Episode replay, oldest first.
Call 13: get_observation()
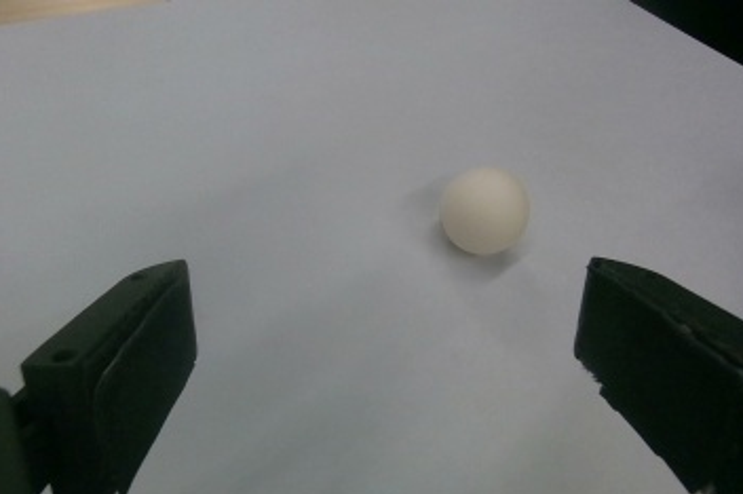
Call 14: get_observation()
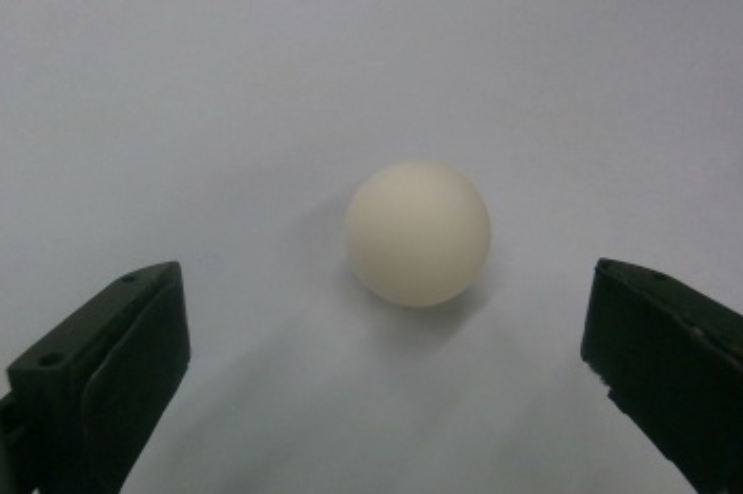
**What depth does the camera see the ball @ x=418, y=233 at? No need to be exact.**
The ball @ x=418, y=233 sits about 4 inches away.

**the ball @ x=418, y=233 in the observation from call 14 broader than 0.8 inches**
yes

